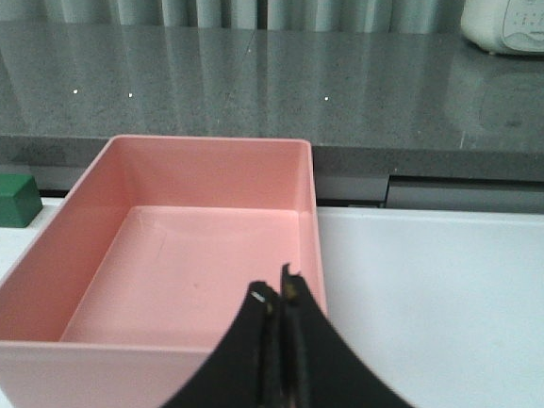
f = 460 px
1. Now determine: the spot at pixel (162, 358) or the spot at pixel (299, 320), which is farther from the camera? Reply in plain English.
Looking at the spot at pixel (162, 358) and the spot at pixel (299, 320), the one further back is the spot at pixel (162, 358).
2. How far away from the viewer does the spot at pixel (249, 341) sit? Roughly is fine. Reply in plain English.
The spot at pixel (249, 341) has a depth from the camera of 8 centimeters.
3. Out of the spot at pixel (409, 381) and the spot at pixel (300, 161), which is closer in? Reply in plain English.
Between the spot at pixel (300, 161) and the spot at pixel (409, 381), the nearer to the camera turns out to be the spot at pixel (409, 381).
